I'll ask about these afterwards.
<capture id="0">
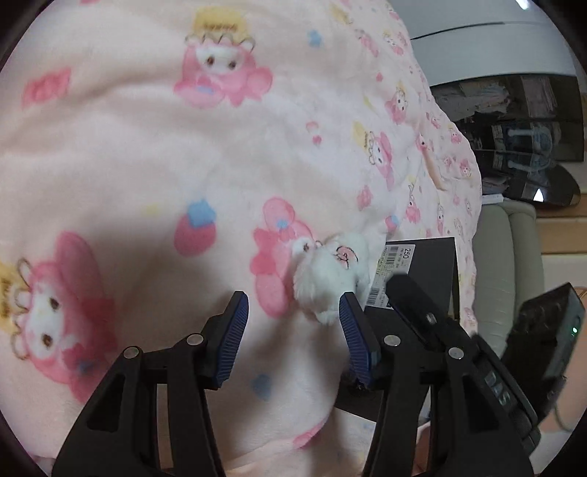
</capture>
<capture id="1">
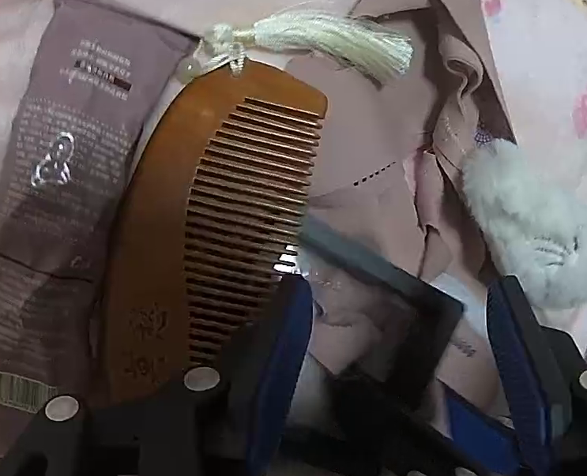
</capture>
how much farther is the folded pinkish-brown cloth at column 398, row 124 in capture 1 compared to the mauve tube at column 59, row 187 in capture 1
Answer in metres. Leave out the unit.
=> 0.05
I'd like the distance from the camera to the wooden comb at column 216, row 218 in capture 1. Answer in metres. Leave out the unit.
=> 0.13
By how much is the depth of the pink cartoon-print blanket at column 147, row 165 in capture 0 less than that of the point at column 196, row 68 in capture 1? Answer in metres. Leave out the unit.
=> 0.04
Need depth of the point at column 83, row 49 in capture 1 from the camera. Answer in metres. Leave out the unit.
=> 0.11
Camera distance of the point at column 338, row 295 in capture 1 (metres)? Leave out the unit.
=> 0.15
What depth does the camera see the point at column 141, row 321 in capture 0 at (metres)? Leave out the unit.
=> 0.09
